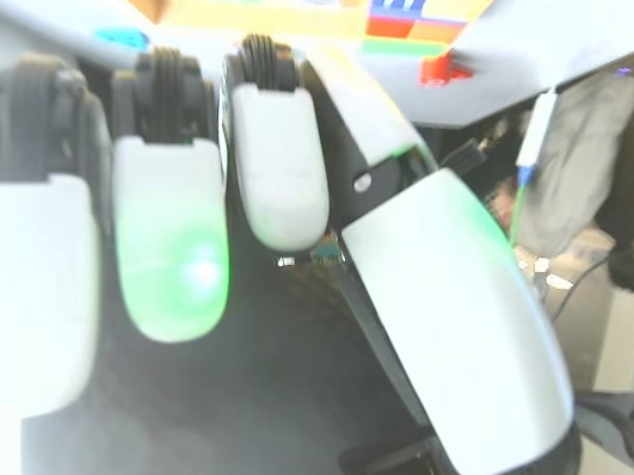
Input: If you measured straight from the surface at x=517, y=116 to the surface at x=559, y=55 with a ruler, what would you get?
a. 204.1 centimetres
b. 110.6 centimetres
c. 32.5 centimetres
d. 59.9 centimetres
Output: b. 110.6 centimetres
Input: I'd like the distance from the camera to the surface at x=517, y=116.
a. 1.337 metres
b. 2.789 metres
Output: a. 1.337 metres
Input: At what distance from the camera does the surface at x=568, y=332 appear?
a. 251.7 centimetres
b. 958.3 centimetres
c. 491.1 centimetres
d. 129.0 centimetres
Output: a. 251.7 centimetres
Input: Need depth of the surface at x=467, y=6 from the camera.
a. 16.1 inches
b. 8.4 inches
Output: b. 8.4 inches
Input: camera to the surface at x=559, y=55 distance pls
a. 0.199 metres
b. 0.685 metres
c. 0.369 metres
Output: c. 0.369 metres
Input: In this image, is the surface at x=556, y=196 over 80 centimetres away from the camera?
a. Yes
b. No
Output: a. Yes
